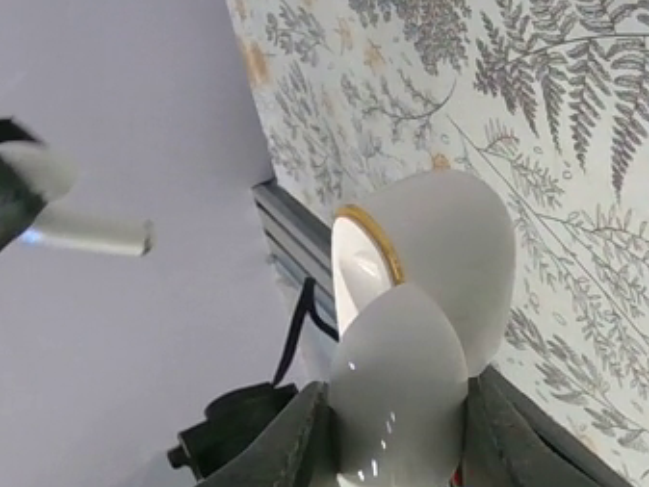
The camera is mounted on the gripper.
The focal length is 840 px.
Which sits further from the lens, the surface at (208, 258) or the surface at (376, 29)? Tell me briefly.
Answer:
The surface at (208, 258) is farther.
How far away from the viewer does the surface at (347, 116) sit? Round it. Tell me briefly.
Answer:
The surface at (347, 116) sits about 46 centimeters away.
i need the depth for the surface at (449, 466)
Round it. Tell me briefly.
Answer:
About 13 centimeters from the camera.
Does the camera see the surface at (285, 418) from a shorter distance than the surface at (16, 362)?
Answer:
yes
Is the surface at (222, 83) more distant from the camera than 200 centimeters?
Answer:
no
